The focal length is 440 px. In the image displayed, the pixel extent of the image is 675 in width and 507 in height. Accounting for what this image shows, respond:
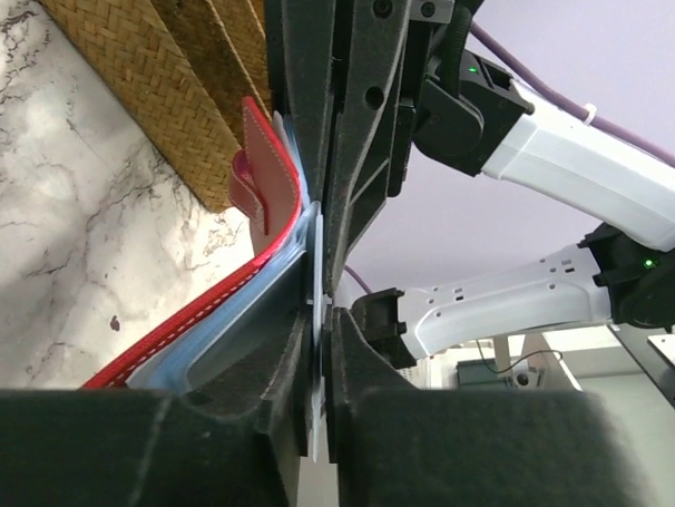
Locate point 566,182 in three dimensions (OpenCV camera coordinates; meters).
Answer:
(0.165, -0.051, 0.312)

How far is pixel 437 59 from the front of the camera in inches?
10.11

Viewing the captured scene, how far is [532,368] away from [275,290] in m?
0.929

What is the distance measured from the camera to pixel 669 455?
8.126 ft

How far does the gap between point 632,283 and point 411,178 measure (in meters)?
0.403

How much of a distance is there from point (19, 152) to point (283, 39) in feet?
0.512

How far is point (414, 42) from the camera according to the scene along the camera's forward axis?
200mm

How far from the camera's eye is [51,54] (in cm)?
25.5

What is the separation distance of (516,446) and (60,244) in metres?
0.267

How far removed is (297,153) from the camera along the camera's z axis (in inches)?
6.85

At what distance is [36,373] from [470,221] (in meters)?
0.659

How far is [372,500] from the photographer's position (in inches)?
1.17

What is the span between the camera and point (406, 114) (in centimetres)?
20.7

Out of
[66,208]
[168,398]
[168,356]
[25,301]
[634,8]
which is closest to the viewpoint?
[168,398]

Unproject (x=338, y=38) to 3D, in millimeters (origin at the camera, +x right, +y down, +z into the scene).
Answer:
(0, -86, 176)

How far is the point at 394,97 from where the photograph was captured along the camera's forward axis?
0.196m

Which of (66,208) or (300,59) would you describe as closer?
(300,59)

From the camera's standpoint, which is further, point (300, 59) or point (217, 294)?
point (300, 59)

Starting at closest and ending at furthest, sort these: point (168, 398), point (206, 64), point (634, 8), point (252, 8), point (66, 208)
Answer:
1. point (168, 398)
2. point (66, 208)
3. point (206, 64)
4. point (252, 8)
5. point (634, 8)

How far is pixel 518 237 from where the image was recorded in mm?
746

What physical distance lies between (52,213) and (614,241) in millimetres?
437

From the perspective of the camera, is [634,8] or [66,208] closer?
[66,208]

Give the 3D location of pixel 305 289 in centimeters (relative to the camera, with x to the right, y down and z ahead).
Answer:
(-1.1, 1.3, 15.5)
